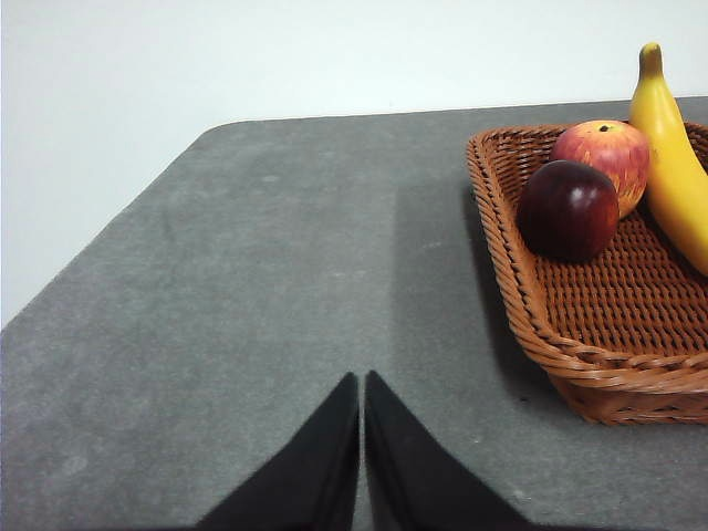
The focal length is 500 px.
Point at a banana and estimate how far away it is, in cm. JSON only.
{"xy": [677, 185], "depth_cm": 34.7}
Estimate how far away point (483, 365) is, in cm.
28.5
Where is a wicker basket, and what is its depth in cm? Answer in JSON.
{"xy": [613, 325], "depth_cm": 28.9}
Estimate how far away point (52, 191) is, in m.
0.775
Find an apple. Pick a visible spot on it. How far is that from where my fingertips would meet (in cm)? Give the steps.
Where the fingertips would meet: pixel (366, 386), depth ≈ 12.3 cm
Apple: pixel (613, 146), depth ≈ 35.0 cm
Forward = object depth - fingertip depth = 35.0 - 12.3 = 22.7 cm
Right of the fingertips ≈ 17.3 cm
Down from the fingertips ≈ -11.3 cm
Distance = √(forward² + right² + down²) = √(22.7² + 17.3² + (-11.3)²) = 30.7 cm
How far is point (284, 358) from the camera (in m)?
0.301
